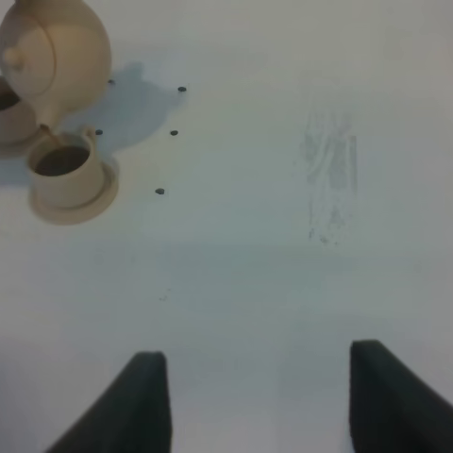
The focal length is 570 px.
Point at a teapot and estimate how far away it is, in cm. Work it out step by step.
Pixel: (54, 52)
Opposite edges: (7, 82), (100, 22)
Span in the image = √((100 - 7)² + (82 - 22)²) = 111 px
Real span ≈ 8.1 cm
Depth = focal length · real span / span in the image = 570 · 8.1 / 111 = 41.6 cm
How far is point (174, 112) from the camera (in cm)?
55.6
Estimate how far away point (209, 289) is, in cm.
42.7
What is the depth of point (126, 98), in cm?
57.3
